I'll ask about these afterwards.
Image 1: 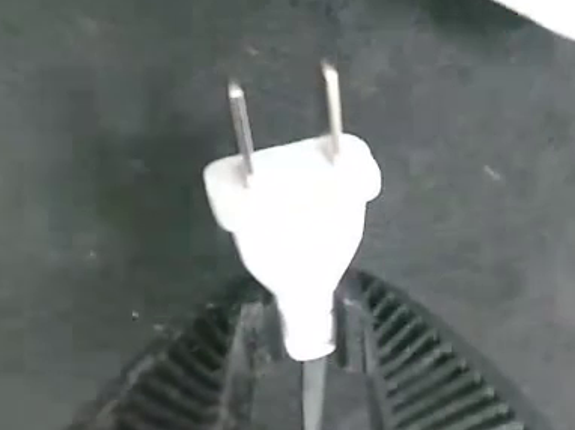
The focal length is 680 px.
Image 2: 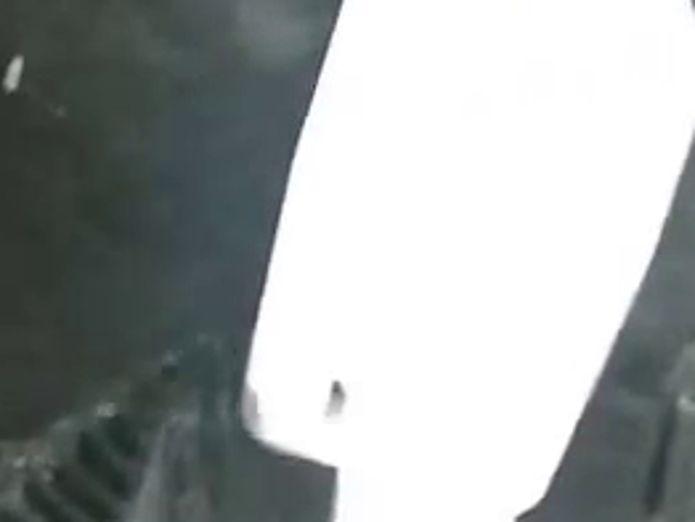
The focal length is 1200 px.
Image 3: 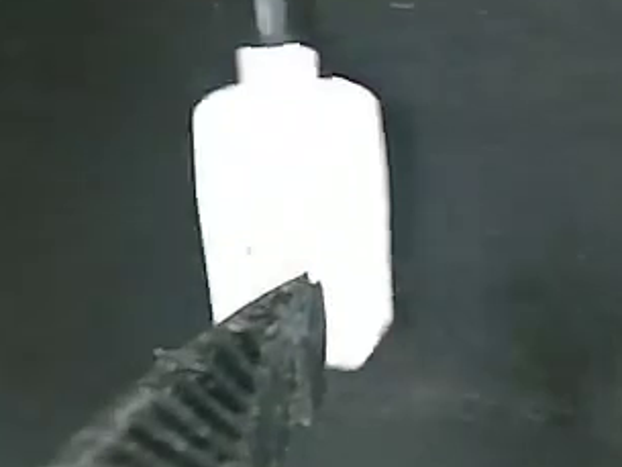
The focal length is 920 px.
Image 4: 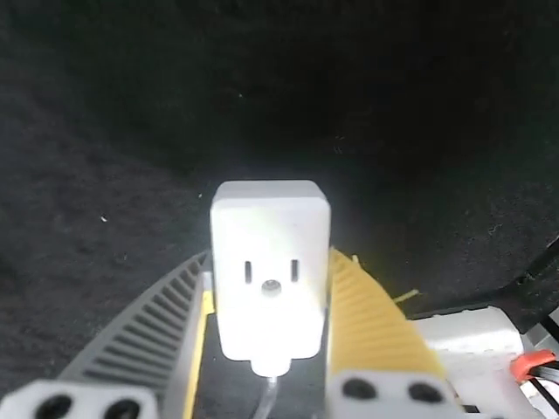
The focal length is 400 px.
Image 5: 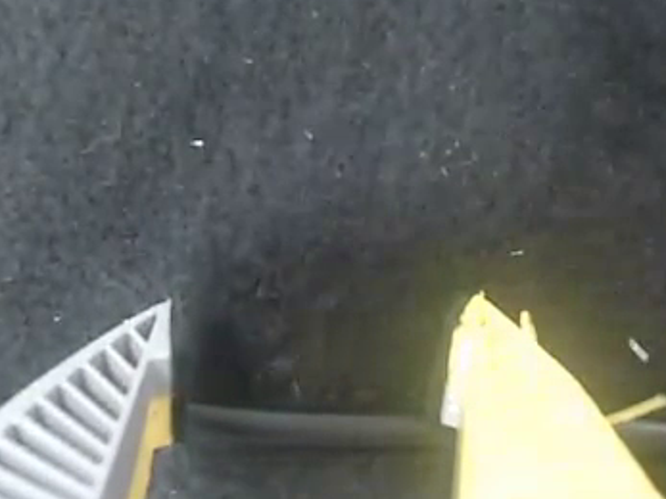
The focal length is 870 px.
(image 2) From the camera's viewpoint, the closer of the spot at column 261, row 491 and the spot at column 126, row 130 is the spot at column 126, row 130.
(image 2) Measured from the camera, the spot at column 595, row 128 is 9.3 cm away.
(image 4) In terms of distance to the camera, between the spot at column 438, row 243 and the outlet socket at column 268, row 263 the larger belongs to the spot at column 438, row 243.
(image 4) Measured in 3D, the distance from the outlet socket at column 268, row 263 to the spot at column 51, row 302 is 10.2 cm.
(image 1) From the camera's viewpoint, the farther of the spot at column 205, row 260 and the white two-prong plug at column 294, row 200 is the spot at column 205, row 260.
